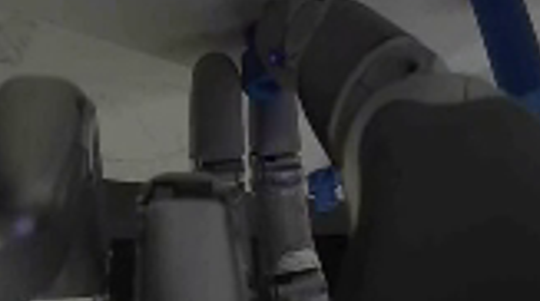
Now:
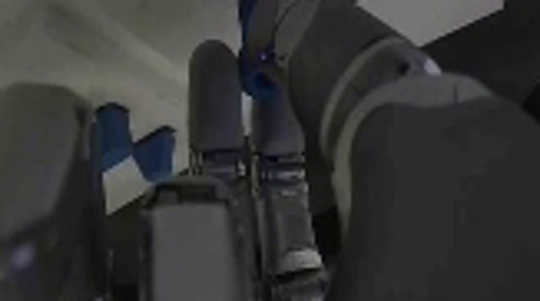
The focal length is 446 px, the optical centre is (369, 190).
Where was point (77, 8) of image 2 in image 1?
out of view
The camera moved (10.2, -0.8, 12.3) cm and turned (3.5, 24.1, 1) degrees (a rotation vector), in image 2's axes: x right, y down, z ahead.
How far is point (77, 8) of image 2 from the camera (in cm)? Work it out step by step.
In image 1: out of view, so can't triangulate
Depth by eye ≈ 11.7 cm
